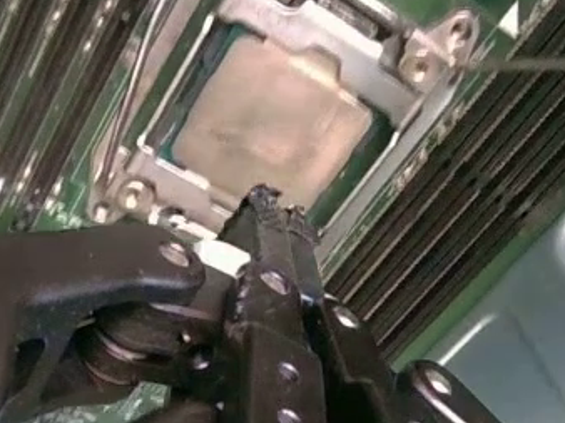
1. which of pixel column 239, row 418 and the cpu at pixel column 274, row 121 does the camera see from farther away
cpu at pixel column 274, row 121
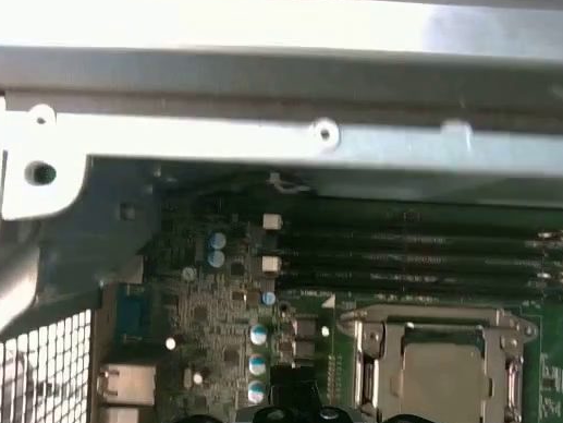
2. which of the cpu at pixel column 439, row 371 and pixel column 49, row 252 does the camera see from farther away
cpu at pixel column 439, row 371
